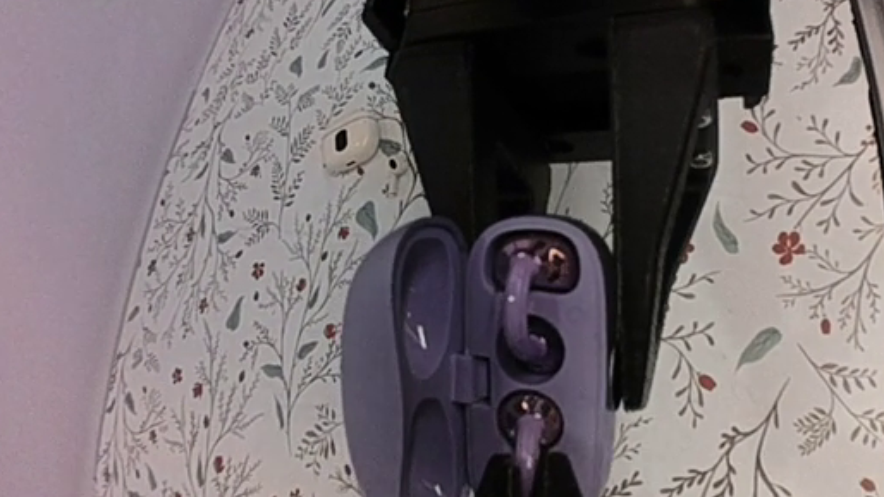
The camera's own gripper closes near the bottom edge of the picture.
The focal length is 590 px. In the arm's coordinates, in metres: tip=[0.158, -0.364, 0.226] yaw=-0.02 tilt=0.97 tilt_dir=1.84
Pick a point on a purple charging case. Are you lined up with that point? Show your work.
Purple charging case: at (430, 368)
Going straight down, the gripper lands at: (691, 456)
Gap right in the picture ≈ -0.016 m
Gap up in the picture ≈ 0.019 m
Picture right, in the arm's axes = (cos(yaw), sin(yaw)) = (cos(-0.02), sin(-0.02)) = (1.000, -0.020)
Picture up, in the arm's axes = (-sin(yaw), cos(yaw)) = (0.020, 1.000)
Move = gap right × picture right + gap up × picture up = -0.016 × (1.000, -0.020) + 0.019 × (0.020, 1.000) = (-0.016, 0.019) m
Target = tip + move = (0.158, -0.364) + (-0.016, 0.019) = (0.142, -0.345) m
Distance to move = √((-0.016)² + 0.019²) = 0.025 m
Lined up (within 0.02 m)? 0.025 ≥ 0.02, so no
